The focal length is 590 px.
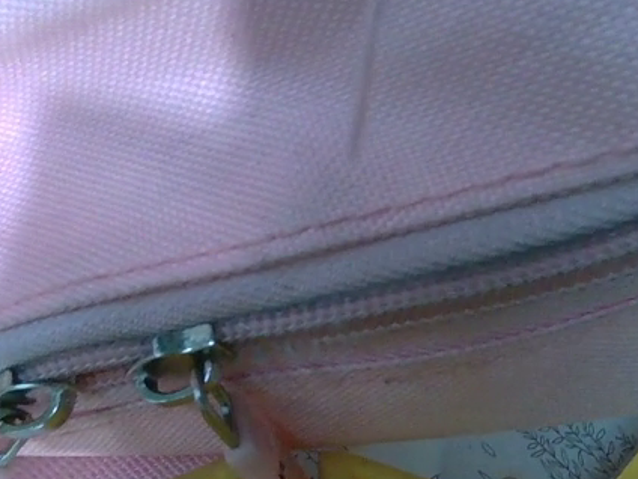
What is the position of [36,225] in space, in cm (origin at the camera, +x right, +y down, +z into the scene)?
(-4.1, -0.2, 8.3)

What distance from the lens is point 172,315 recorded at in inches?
3.12

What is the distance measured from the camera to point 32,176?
0.083 meters

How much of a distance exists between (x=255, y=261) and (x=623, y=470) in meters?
0.169

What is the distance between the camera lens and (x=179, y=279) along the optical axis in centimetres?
7.9

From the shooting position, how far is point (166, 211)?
0.080 meters

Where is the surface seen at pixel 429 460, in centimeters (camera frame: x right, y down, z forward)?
(3.7, 7.4, 19.8)

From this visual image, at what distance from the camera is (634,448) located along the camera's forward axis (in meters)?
0.215

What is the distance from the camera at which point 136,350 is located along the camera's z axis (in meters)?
0.080

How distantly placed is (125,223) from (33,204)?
0.015 metres

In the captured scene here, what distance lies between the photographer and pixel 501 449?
0.206 metres

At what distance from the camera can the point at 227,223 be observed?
0.079 metres

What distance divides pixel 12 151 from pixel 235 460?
5.5cm

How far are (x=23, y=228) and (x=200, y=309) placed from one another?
1.15 inches

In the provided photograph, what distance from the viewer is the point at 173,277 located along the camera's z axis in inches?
3.11

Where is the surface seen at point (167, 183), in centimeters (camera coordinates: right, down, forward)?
(-2.1, -0.8, 8.1)
